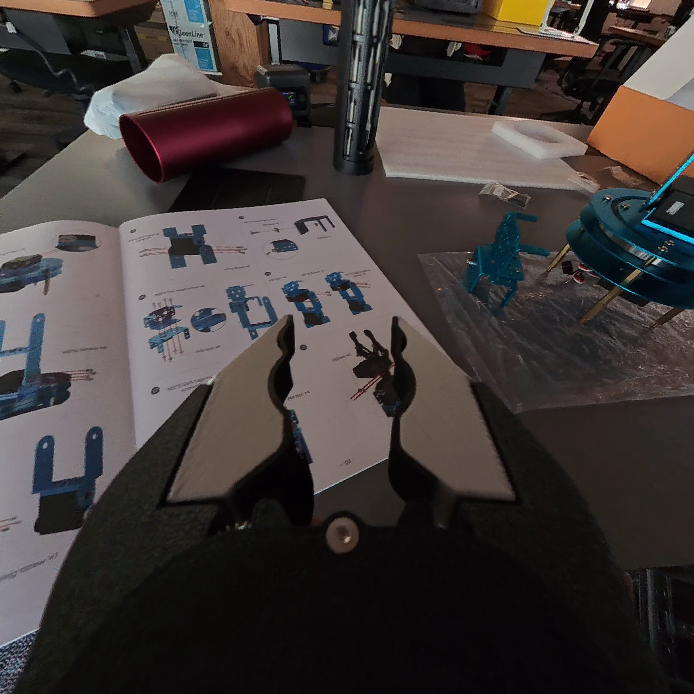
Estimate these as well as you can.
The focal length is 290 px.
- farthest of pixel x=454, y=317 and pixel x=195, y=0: pixel x=195, y=0
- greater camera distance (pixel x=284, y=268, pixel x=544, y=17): pixel x=544, y=17
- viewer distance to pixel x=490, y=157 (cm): 45.6
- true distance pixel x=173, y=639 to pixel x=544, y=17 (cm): 160.2
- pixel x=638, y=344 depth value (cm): 25.0
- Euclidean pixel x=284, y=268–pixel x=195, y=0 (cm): 417.9
